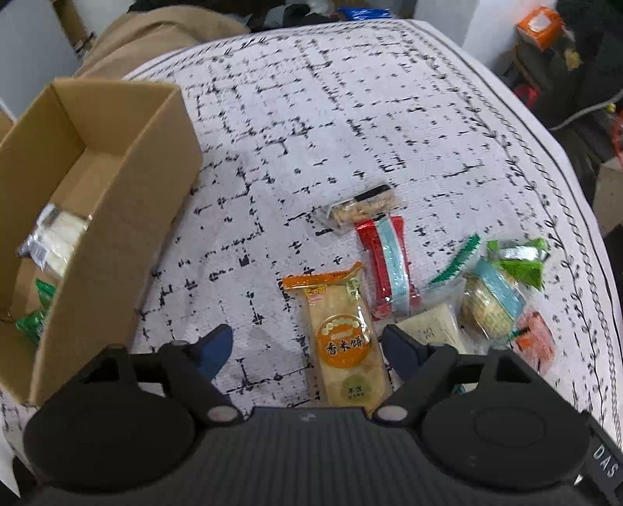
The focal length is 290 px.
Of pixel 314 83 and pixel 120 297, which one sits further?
pixel 314 83

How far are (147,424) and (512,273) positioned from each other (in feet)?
0.768

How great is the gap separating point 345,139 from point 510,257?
0.544 ft

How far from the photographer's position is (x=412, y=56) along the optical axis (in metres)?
0.278

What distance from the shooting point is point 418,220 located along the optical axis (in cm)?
20.3

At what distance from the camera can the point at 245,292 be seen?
0.194 m

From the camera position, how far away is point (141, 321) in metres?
0.187

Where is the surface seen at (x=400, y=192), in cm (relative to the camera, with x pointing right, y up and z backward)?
(7.1, 5.1, -21.1)

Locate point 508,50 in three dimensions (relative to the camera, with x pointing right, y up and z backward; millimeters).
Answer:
(582, 607, -515)

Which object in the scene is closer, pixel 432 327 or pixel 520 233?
pixel 432 327

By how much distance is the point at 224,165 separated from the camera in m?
0.231

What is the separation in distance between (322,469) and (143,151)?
0.159 m

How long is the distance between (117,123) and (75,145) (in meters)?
0.081

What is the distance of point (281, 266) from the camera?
0.647 feet

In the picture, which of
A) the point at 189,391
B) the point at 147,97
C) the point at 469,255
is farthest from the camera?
the point at 469,255

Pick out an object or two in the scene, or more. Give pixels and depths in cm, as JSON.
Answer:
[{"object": "nut bar", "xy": [362, 208], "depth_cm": 19.0}, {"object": "orange rice-cracker packet", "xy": [343, 343], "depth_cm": 15.4}, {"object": "cardboard box", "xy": [117, 187], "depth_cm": 11.8}]

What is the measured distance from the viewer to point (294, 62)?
10.68 inches

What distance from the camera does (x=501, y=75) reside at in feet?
1.945
